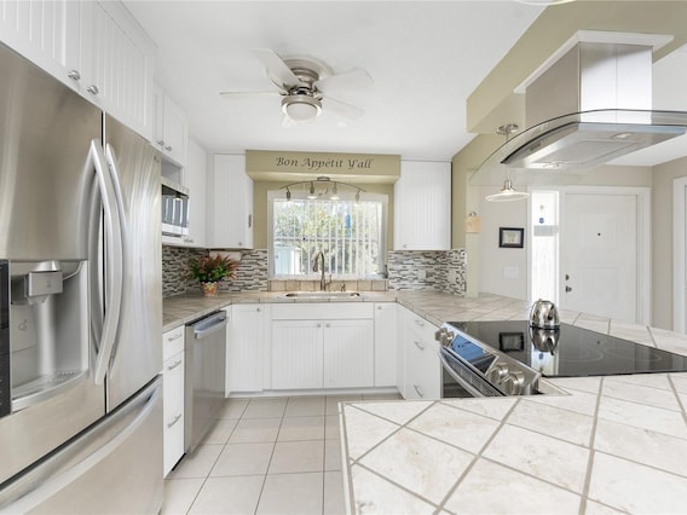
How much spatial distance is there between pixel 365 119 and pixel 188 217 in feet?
4.92

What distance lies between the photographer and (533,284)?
11.0 ft

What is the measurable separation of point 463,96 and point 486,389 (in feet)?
5.78

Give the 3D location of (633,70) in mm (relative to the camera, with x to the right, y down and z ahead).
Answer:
(1056, -680, 1150)

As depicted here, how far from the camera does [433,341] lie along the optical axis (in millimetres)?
2030

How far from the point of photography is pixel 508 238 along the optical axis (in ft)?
10.7

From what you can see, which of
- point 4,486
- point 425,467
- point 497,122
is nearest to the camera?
point 425,467

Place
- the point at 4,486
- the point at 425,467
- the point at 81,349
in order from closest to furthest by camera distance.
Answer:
the point at 425,467
the point at 4,486
the point at 81,349

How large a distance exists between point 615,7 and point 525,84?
43cm

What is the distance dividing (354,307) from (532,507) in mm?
2511

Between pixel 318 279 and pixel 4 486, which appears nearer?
pixel 4 486

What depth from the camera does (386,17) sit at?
1.39m

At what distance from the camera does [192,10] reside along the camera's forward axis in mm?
1386

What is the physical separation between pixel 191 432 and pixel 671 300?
4602 millimetres

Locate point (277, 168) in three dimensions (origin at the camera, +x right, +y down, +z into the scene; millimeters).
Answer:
(-627, -858, 3190)

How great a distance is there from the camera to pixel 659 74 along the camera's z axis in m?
1.79

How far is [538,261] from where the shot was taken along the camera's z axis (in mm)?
3370

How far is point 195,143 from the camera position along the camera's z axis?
9.41 feet

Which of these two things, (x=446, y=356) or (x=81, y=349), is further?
(x=446, y=356)

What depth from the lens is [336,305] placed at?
2910 mm

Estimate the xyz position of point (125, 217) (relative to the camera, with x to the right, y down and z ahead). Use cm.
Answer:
(-73, -14, 113)

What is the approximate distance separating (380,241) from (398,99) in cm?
177
